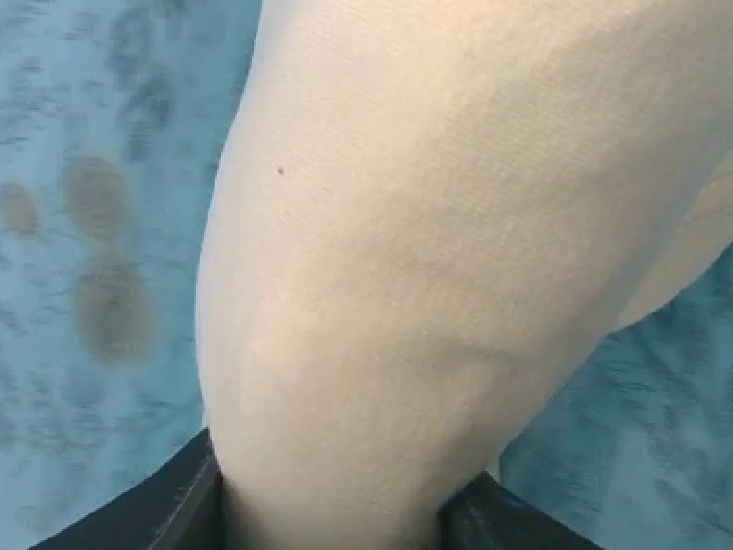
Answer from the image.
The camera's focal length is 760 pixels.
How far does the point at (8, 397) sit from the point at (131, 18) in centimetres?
15.8

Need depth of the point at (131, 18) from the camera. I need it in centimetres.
24.1

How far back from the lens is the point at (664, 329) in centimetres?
19.0

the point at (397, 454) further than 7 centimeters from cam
Yes.

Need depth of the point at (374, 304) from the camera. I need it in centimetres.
9.5

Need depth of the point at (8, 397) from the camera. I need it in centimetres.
29.6

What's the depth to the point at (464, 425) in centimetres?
10.1

